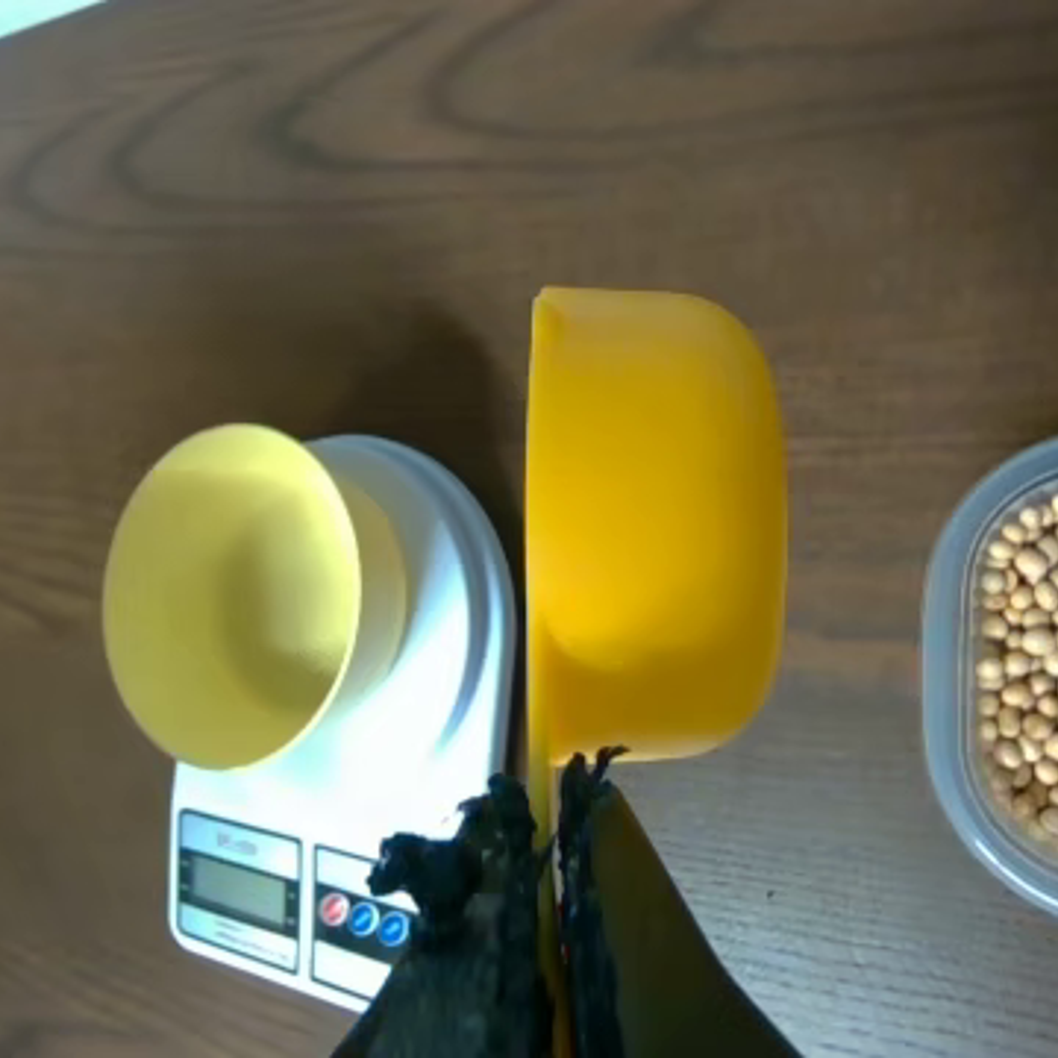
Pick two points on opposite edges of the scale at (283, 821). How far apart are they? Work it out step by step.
Real size ≈ 21.8 cm
Edges: (255, 975), (458, 483)
Size in the image = √((458 − 255)² + (975 − 483)²) = 532 px
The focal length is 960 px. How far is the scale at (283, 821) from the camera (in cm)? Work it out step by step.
Distance from the camera = focal length × real size / size in the image = 960 × 21.8 / 532 = 39.3 cm
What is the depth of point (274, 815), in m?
0.382
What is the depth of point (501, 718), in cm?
34.6
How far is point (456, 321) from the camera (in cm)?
39.6
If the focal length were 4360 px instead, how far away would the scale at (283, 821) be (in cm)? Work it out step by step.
Distance from the camera = focal length × real size / size in the image = 4360 × 21.8 / 532 = 178.7 cm
